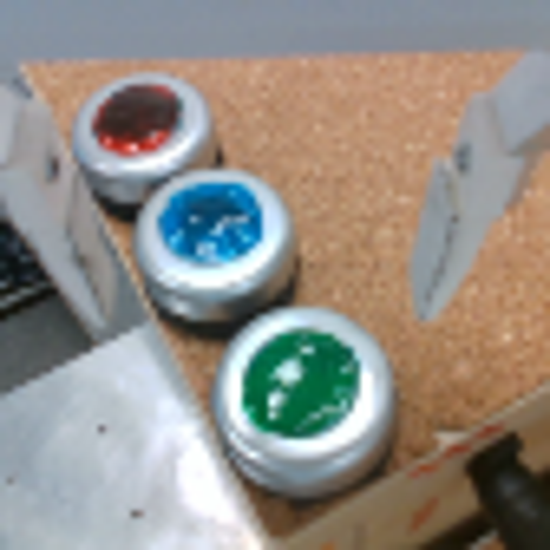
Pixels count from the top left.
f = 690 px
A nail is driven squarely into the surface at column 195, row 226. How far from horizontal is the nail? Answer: approx. 82°
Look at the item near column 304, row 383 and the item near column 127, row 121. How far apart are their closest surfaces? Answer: approx. 11.0 centimetres
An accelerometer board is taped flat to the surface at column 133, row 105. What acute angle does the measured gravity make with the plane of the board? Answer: approx. 87°
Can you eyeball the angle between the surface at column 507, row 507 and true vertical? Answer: approx. 51°
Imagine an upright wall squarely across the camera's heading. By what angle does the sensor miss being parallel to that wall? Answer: approx. 57°
